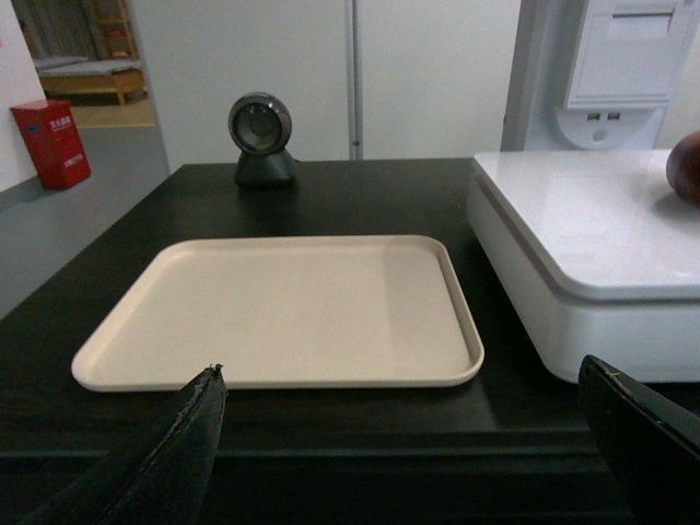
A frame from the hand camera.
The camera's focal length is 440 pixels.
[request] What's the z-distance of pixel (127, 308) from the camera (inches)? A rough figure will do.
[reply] 16in or so.
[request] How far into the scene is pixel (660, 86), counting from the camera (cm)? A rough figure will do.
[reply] It's about 51cm away.
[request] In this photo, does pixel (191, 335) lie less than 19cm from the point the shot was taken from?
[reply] No.
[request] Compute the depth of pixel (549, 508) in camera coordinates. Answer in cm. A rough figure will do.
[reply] It's about 29cm away.
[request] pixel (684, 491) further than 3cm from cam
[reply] Yes.
